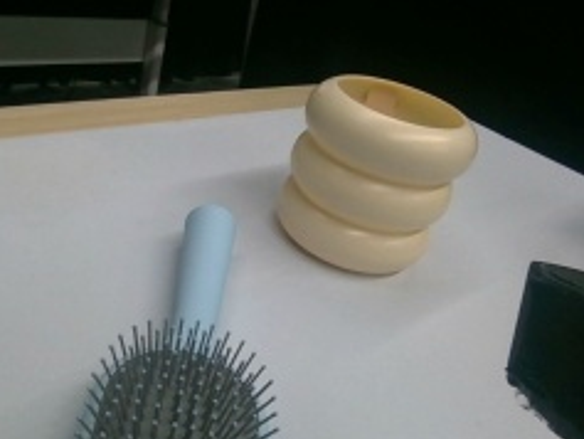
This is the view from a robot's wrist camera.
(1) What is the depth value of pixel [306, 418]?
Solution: 9.5 inches
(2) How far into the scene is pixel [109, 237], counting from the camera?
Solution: 12.0 inches
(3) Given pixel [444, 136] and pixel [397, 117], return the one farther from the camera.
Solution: pixel [397, 117]
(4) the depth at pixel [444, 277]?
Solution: 15.0 inches
